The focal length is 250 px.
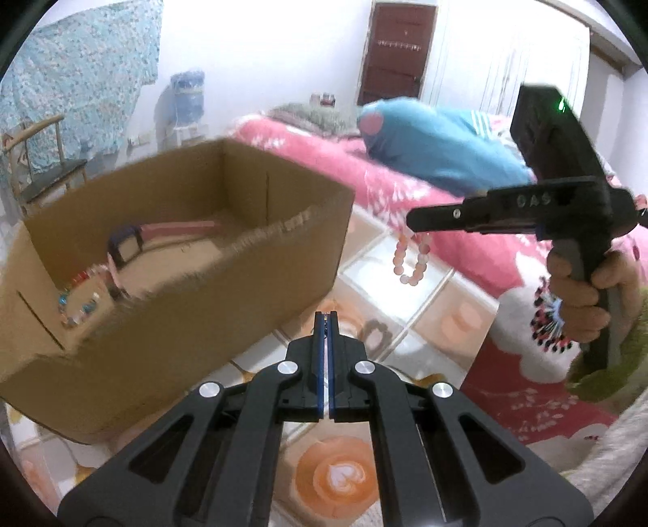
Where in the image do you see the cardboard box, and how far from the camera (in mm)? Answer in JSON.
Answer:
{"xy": [227, 260], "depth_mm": 120}

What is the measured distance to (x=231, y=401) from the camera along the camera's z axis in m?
0.067

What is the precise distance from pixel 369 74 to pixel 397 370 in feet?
10.325

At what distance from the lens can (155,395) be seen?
0.123 meters

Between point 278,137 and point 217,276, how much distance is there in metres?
0.526

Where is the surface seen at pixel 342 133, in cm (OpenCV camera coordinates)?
(4.6, -34.5, 62.2)

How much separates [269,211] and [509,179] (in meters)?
0.509

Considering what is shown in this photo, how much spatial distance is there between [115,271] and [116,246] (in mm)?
31

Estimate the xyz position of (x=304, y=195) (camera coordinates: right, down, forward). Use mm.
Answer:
(-19, -60, 227)

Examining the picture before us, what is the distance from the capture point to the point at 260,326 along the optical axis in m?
0.185

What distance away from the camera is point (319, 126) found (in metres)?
0.615

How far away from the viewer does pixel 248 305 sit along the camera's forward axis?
0.513ft

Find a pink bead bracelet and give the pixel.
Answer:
(409, 260)

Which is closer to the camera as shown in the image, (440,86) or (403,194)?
(403,194)

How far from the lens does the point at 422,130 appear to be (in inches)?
17.29

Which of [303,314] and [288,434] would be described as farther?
[303,314]

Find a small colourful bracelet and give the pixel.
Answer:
(77, 302)

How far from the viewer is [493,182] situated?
428 millimetres

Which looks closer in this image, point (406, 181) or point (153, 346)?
point (153, 346)

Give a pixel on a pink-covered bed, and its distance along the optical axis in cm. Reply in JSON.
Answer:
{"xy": [405, 178], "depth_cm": 44.8}

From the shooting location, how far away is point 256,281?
0.494ft

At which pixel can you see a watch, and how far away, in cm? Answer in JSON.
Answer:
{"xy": [134, 243], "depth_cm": 22.8}
